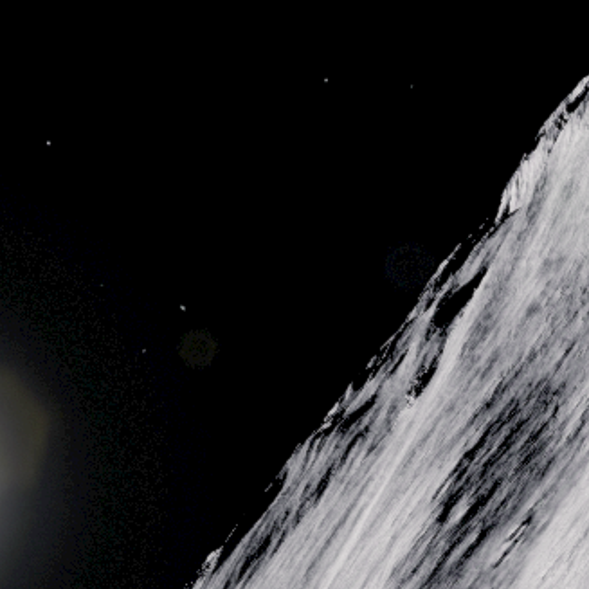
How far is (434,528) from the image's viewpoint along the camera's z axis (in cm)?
2559

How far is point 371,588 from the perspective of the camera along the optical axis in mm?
27759

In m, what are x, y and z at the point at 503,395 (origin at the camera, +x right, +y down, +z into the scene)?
(14.13, 6.87, 38.62)

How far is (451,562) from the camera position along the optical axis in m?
19.9

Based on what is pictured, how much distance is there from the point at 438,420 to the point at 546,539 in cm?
4498

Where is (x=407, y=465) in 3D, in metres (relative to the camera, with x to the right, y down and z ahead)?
(10.83, 16.28, 53.93)

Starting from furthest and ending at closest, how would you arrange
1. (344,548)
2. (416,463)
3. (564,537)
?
(344,548) > (416,463) > (564,537)

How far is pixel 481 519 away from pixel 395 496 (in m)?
25.7

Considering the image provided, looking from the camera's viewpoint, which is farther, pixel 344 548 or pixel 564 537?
pixel 344 548

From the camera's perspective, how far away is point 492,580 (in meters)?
15.4

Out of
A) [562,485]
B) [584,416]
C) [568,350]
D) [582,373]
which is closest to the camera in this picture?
[562,485]

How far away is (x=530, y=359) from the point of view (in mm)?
40412

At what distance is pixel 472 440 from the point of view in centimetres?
3502

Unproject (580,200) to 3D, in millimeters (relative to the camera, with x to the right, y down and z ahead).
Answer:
(36282, -11610, 73460)

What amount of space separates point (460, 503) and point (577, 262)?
35037 mm

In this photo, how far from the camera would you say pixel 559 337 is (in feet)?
123

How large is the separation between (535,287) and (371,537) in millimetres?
38338

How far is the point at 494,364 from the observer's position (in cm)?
5330

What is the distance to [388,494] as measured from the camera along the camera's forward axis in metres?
52.4

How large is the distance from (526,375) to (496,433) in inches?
303

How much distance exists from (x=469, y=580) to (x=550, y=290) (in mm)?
43510

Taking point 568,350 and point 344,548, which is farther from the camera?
point 344,548

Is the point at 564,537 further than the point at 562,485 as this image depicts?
No
